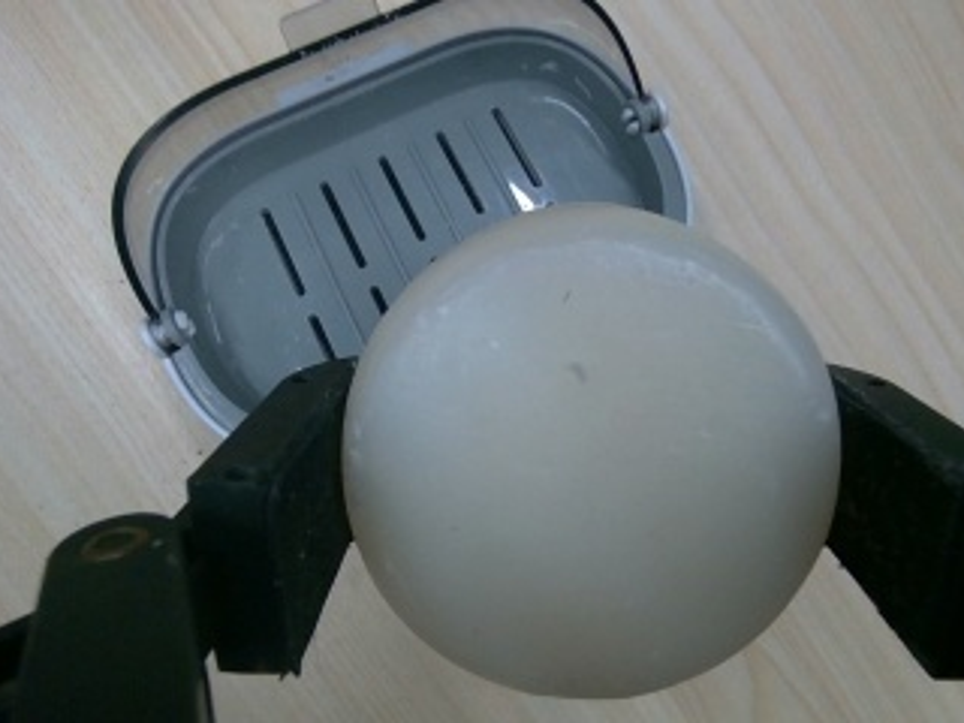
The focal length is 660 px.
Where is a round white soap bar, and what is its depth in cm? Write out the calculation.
Location: (594, 429)
Opposite edges: (414, 628), (762, 281)
Size in the image = √((762 − 414)² + (628 − 281)²) = 491 px
Actual size ≈ 6.1 cm
Depth = focal length × actual size / size in the image = 660 × 6.1 / 491 = 8.2 cm
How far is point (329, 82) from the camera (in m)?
0.159
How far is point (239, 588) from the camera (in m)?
0.067
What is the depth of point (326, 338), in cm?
16.0
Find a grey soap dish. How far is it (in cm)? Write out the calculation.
Location: (465, 112)
Opposite edges: (133, 282), (628, 54)
Size in the image = √((628 − 133)² + (282 − 54)²) = 545 px
Actual size ≈ 13.1 cm
Depth = focal length × actual size / size in the image = 660 × 13.1 / 545 = 15.9 cm
